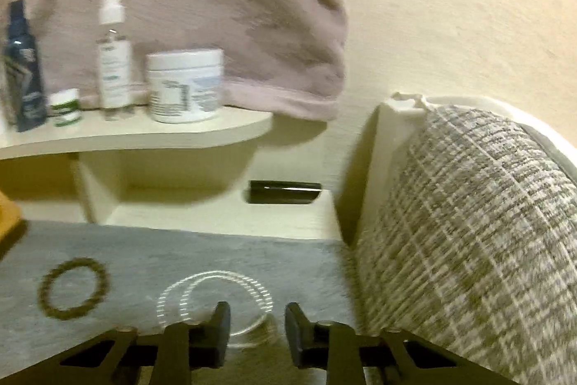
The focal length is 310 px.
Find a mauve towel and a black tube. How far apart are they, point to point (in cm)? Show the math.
Mauve towel: at (215, 11), depth ≈ 22.1 cm
Black tube: at (284, 192), depth ≈ 32.6 cm
Difference across the image ≈ 16.8 cm
Depth difference = 32.6 − 22.1 = 10.5 cm
Total distance = √(difference across the image² + depth difference²) = √(16.8² + 10.5²) = 19.8 cm
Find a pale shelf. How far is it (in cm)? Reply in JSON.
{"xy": [125, 135], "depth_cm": 21.9}
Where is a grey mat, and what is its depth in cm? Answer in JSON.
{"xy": [158, 247], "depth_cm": 25.6}
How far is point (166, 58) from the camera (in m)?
0.20
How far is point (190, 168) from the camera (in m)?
0.34
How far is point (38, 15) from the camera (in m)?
0.20
